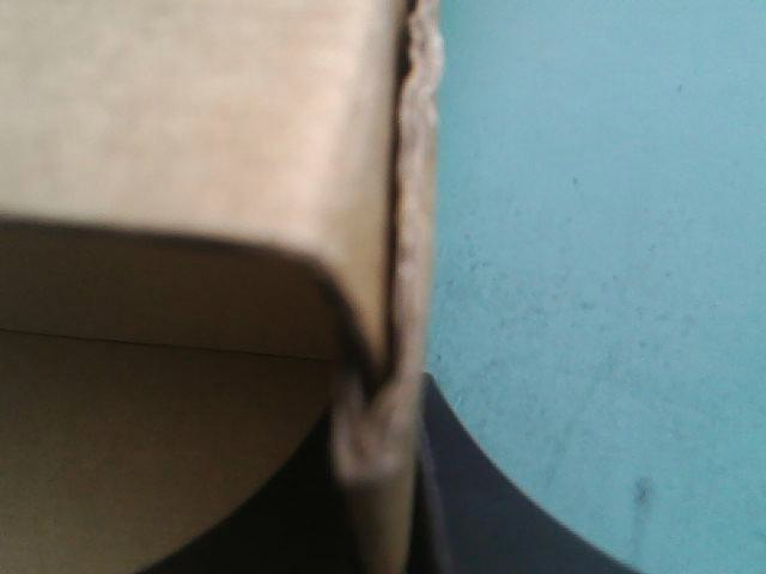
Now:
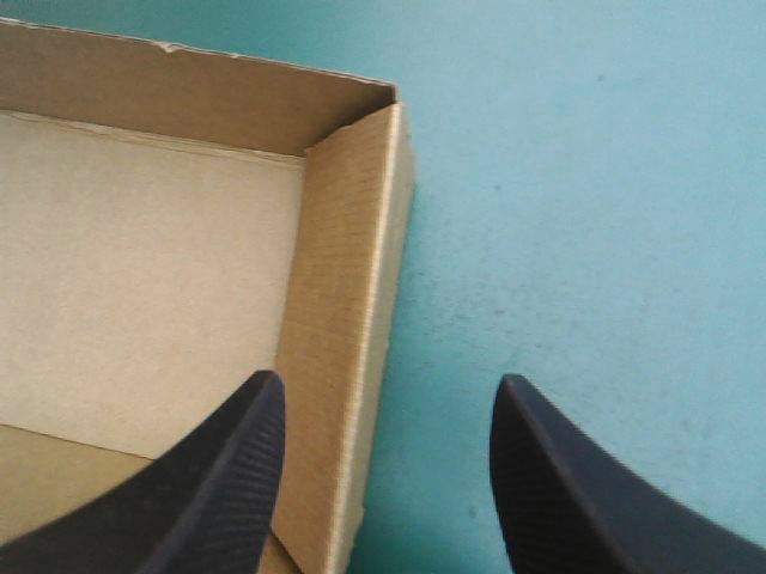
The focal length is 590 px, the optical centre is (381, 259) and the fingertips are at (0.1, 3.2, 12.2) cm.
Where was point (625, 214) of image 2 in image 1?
[730, 207]
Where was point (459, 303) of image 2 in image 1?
[534, 295]
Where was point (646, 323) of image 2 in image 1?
out of view
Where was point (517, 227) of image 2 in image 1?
[602, 219]
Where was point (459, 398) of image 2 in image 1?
[538, 406]
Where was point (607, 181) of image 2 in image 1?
[703, 175]
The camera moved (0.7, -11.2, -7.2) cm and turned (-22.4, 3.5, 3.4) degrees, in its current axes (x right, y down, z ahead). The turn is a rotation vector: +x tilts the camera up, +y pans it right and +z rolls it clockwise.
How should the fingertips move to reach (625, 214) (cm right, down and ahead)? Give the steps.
In image 1: (730, 207)
Lens distortion: small
Without the rotation = (730, 207) rotated by (22.4, -3.5, -3.4) degrees = (712, -63)
Parallax in y = -63 − 214 = -277 px
Pixels from centre = -63 − 259 = -322 px
Depth = (focal length × move down − pixels from centre × move ahead) / parallax = (590 × (-11.2) − (-322) × (-7.2)) / (-277) = (-6608 − 2318.4) / (-277) = -8926.4 / (-277) = 32.2 cm
Right of the camera = (x − centre x) × depth / focal length = (625 − 381) × 32.2 / 590 = 13.3 cm
Down from the camera = (y − centre y) × depth / focal length = (214 − 259) × 32.2 / 590 = -2.5 cm
Offset = (right, down, depth) − fingertips = (13.3, -2.5, 32.2) − (0.1, 3.2, 12.2) = (13.2, -5.7, 20.0) cm
If I closed now, would that point be between the fingertips? no
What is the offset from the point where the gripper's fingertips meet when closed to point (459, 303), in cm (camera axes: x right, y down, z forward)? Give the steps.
In image 1: (534, 295)
Lens distortion: small
Without the rotation = (534, 295) rotated by (22.4, -3.5, -3.4) degrees = (498, 49)
Parallax in y = 49 − 303 = -254 px
Pixels from centre = 49 − 259 = -210 px
Depth = (focal length × move down − pixels from centre × move ahead) / parallax = (590 × (-11.2) − (-210) × (-7.2)) / (-254) = (-6608 − 1512) / (-254) = -8120 / (-254) = 32.0 cm
Right of the camera = (x − centre x) × depth / focal length = (459 − 381) × 32.0 / 590 = 4.2 cm
Down from the camera = (y − centre y) × depth / focal length = (303 − 259) × 32.0 / 590 = 2.4 cm
Offset = (right, down, depth) − fingertips = (4.2, 2.4, 32.0) − (0.1, 3.2, 12.2) = (4.1, -0.8, 19.8) cm
If I closed now, would that point be between the fingertips? no
